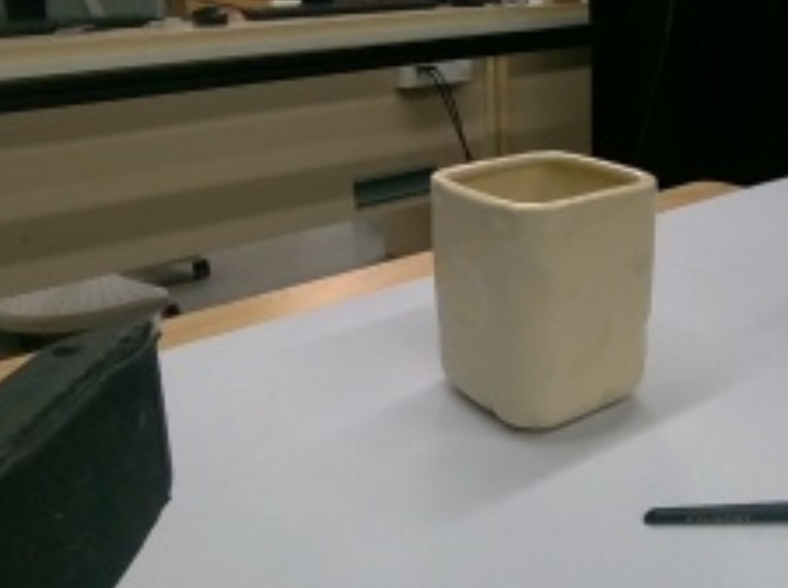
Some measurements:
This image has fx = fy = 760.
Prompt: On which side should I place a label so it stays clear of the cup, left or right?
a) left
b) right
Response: a

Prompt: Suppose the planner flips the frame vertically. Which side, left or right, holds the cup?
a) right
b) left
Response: a

